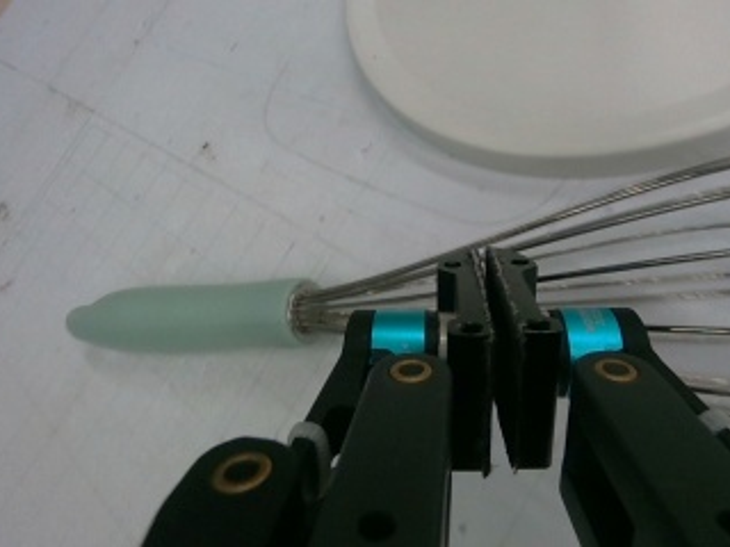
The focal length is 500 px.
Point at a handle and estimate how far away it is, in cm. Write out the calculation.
Location: (188, 315)
Edge pixels: (189, 286), (192, 352)
Size in the image = sqrt((192 - 189)^2 + (352 - 286)^2) = 66 px
Real size ≈ 2.4 cm
Depth = focal length * real size / size in the image = 500 * 2.4 / 66 = 18.2 cm
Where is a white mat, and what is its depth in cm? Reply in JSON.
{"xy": [119, 137], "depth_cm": 26.0}
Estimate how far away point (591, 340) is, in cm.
8.1
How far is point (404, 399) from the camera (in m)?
0.06
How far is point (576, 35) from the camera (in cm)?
15.5
